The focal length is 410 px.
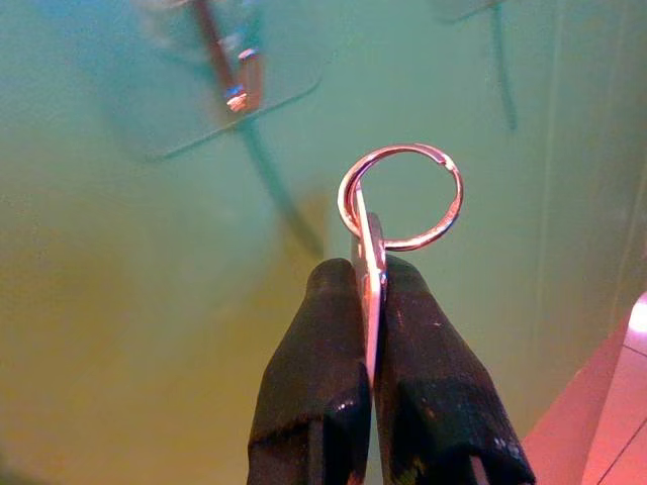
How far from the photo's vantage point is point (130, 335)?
0.099m

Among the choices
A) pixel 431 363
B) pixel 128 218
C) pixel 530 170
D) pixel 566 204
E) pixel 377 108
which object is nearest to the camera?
pixel 431 363

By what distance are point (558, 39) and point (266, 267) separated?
143 millimetres

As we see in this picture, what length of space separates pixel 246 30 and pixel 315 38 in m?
0.019

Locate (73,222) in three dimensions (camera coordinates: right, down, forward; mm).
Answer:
(-52, -4, 84)

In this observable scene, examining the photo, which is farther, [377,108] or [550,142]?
[550,142]

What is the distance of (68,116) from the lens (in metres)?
0.077

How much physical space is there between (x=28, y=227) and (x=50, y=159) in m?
0.014

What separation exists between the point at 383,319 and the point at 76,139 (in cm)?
6.8

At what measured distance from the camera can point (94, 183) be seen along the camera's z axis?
0.084m

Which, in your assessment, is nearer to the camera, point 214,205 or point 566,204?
point 214,205

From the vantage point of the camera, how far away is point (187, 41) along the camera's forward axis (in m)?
0.084

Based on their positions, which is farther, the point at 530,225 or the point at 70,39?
the point at 530,225

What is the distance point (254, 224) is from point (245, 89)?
3.4 cm

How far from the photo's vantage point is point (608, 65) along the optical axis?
187mm

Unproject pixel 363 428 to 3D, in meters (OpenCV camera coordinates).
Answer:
(0.006, 0.029, 0.063)

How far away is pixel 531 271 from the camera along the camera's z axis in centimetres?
21.6

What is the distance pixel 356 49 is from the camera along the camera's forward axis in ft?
0.356

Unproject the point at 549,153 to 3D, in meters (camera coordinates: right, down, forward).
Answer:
(0.100, -0.040, 0.184)

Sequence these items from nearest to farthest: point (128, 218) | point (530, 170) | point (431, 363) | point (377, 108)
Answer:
point (431, 363) → point (128, 218) → point (377, 108) → point (530, 170)

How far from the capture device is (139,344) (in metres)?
0.101

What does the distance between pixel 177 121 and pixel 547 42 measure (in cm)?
14.2

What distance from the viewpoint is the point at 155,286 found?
0.325 ft
